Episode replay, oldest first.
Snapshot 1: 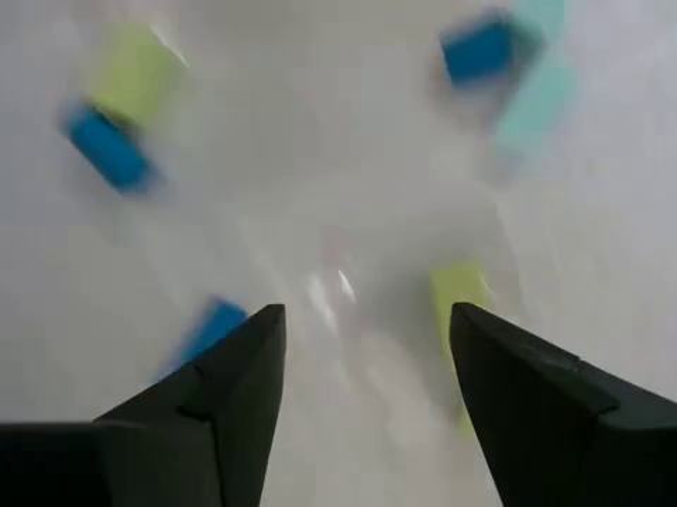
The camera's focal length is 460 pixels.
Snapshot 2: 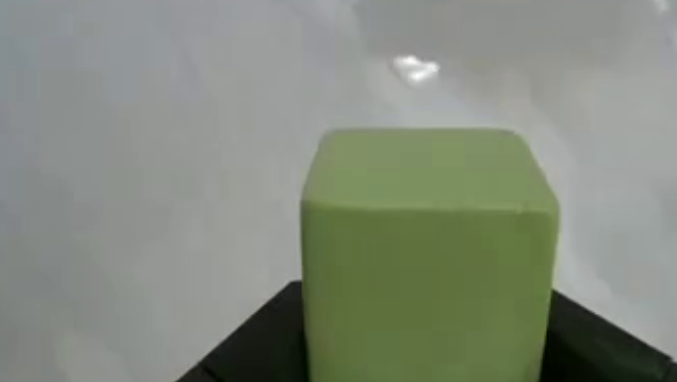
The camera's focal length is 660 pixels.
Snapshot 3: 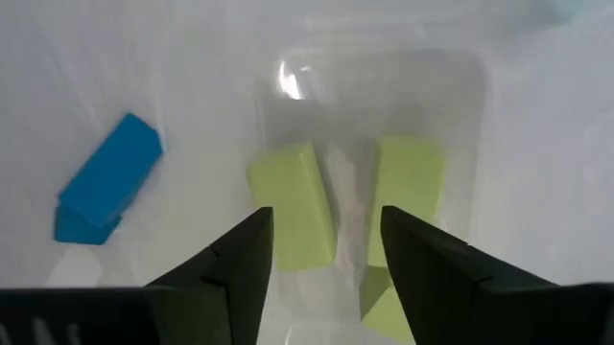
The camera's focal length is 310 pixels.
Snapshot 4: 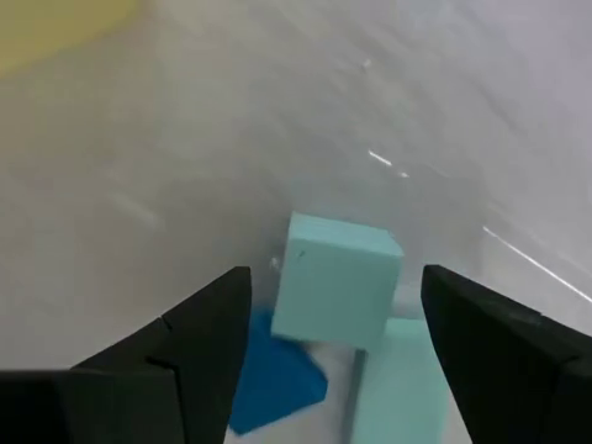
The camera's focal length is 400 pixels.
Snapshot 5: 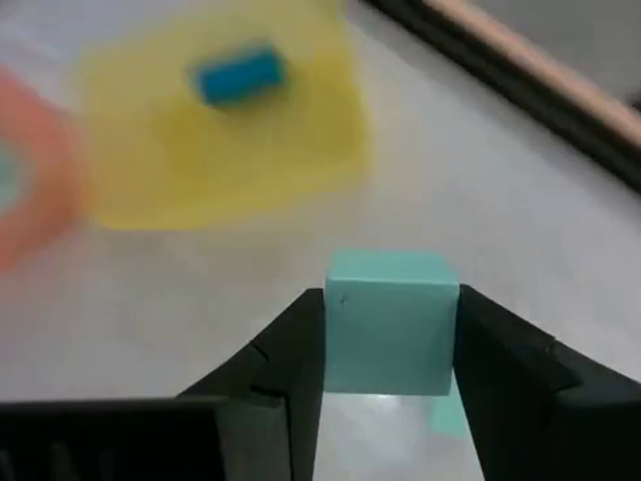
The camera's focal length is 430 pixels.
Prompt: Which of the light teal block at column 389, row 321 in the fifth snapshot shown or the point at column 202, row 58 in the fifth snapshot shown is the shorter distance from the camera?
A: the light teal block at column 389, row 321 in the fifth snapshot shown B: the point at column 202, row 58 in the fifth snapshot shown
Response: A

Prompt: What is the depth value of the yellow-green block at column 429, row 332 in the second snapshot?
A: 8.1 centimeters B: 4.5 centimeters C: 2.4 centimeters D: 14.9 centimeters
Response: A

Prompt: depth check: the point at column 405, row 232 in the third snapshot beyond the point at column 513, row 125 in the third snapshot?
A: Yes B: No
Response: B

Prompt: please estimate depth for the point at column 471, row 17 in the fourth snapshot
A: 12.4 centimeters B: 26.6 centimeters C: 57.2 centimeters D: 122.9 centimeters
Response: A

